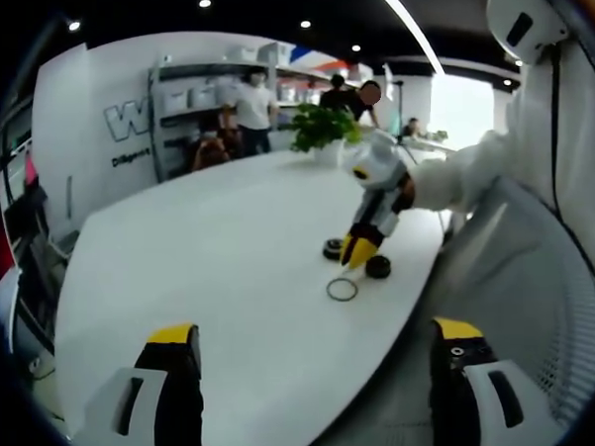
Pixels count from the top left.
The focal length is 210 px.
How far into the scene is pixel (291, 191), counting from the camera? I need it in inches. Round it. 26
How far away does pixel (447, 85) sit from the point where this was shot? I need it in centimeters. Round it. 310
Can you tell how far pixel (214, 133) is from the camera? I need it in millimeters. 1623
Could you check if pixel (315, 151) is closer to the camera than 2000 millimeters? yep
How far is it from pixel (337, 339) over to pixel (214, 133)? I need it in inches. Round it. 73
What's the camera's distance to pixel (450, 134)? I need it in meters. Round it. 3.53
